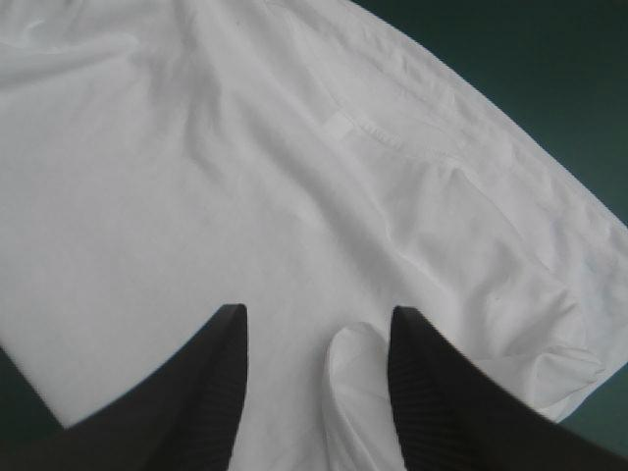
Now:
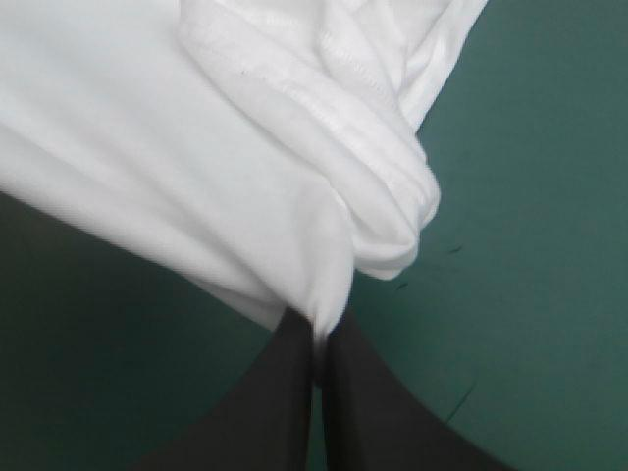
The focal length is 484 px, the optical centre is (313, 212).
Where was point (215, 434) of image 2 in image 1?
on the gripper
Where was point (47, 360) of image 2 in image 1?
out of view
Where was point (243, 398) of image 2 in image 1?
on the gripper
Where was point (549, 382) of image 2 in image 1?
out of view
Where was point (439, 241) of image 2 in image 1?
out of view
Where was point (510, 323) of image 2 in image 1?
out of view
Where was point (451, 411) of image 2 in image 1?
out of view
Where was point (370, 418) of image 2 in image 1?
on the gripper
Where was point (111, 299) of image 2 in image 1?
out of view
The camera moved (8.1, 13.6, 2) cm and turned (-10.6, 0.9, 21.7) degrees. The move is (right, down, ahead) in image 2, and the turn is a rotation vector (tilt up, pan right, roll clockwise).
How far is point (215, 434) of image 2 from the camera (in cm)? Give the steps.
Match in image 1: it moves with the camera, so can't triangulate
Estimated depth ≈ 6.7 cm
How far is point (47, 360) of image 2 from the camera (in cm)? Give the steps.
Match in image 1: out of view, so can't triangulate
Estimated depth ≈ 25.5 cm
